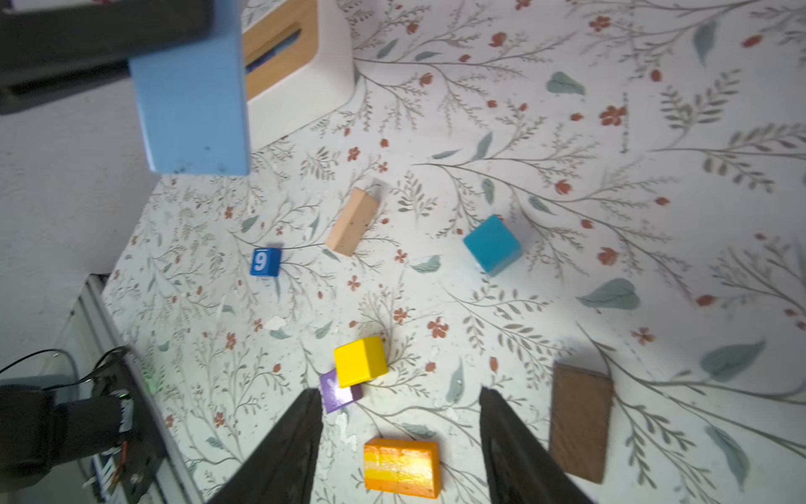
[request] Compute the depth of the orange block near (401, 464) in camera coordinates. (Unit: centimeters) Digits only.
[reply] 20.4
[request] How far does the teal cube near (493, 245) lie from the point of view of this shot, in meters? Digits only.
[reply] 0.197
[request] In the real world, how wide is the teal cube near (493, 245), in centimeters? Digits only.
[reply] 2.9
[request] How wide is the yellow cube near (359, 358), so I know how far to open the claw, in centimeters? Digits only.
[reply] 4.1
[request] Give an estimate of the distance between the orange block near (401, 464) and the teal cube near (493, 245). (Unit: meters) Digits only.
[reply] 0.163
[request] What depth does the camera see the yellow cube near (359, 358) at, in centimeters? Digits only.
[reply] 22.1
